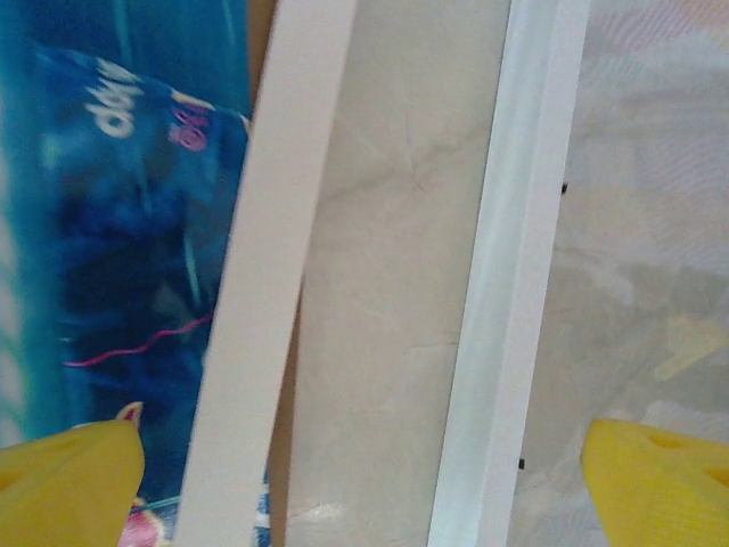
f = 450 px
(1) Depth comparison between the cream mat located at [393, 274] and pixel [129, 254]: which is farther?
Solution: My answer is the cream mat located at [393, 274].
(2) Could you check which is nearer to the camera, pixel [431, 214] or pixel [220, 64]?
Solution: Pretty sure it's pixel [220, 64].
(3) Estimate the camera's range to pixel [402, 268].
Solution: Looks like 17.3 cm.
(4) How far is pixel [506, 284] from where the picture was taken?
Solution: It's roughly 17.7 cm from the lens.
